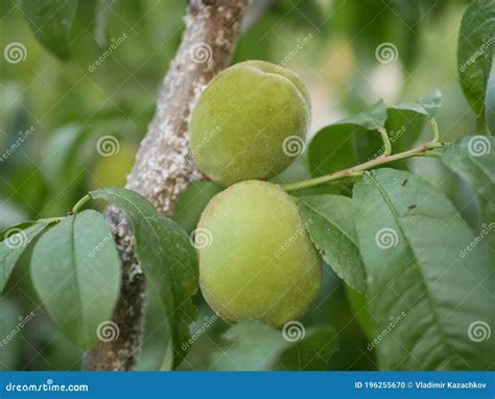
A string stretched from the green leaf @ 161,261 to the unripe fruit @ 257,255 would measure 1.4 inches.
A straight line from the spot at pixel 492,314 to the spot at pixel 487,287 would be 0.3 inches long.
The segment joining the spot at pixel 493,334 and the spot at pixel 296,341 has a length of 3.0 inches.
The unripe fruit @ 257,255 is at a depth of 14.7 inches.
